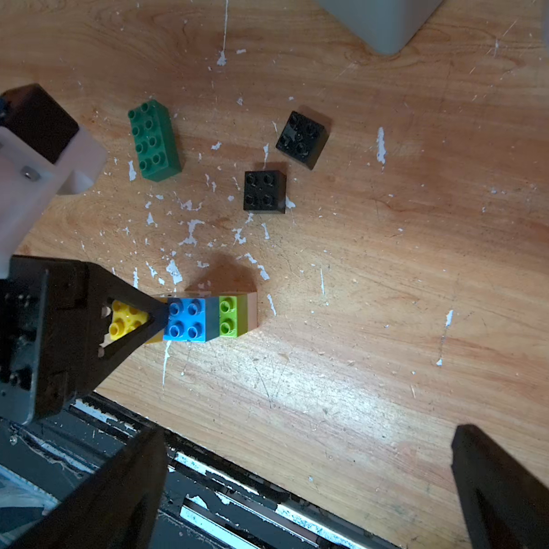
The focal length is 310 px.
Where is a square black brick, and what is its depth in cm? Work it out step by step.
Pixel: (264, 184)
Edge pixels: (244, 191), (285, 192)
Span in pixels = sqrt((285 - 244)^2 + (192 - 191)^2) = 41 px
True span ≈ 3.6 cm
Depth = focal length * true span / span in pixels = 310 * 3.6 / 41 = 27.2 cm
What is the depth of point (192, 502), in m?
0.310
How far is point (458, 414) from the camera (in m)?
0.239
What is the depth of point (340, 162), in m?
0.264
